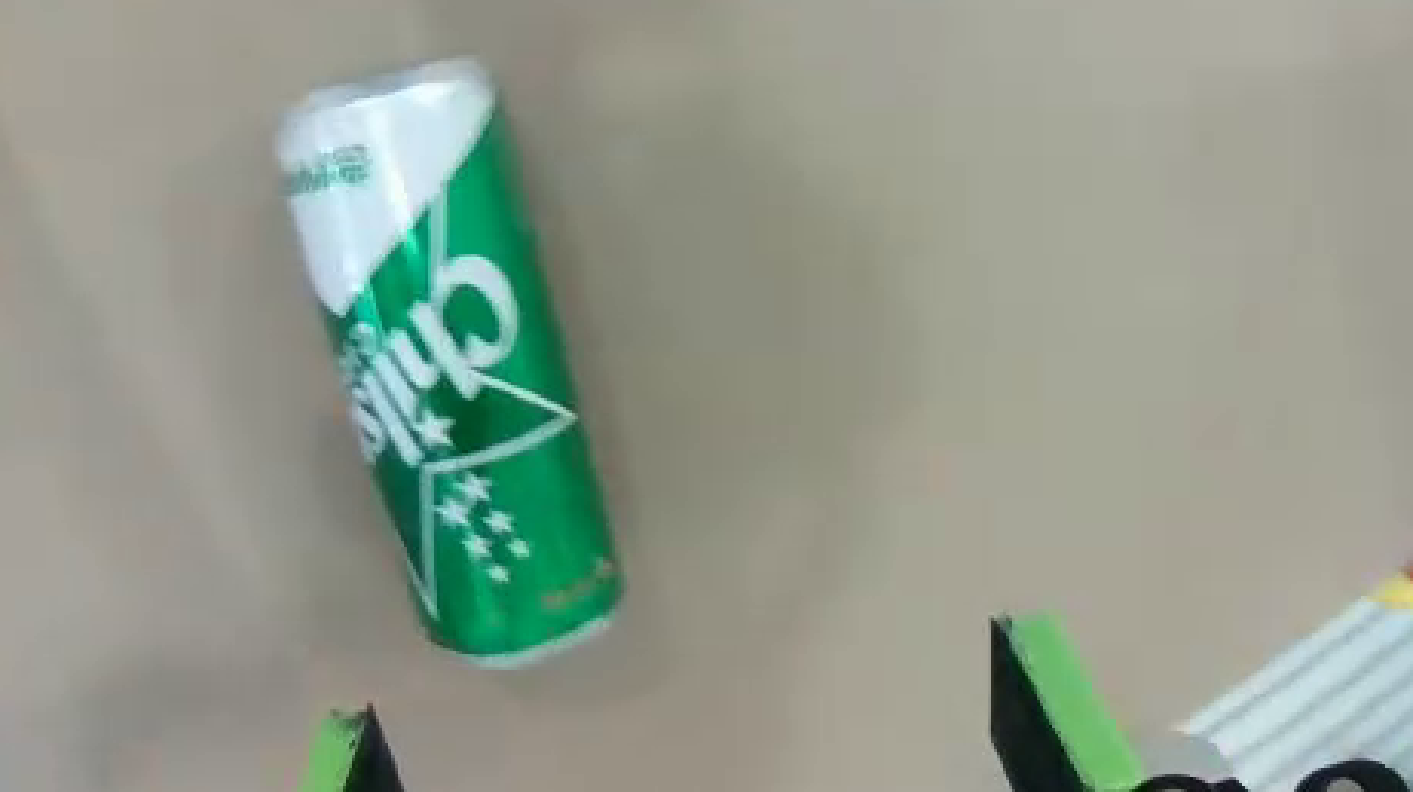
Input: How much jaw opening does the green can require? No need to be exact. Don't use digits.
Output: Five centimetres.
Input: How long is it, the green can? No need to be exact. Don't use digits.
Output: Thirteen centimetres.
Input: If I drew a straight line from the green can at pixel (445, 362) to the table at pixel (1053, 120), how long would it be? No need to be exact. Don't use digits.
Output: Eighteen centimetres.
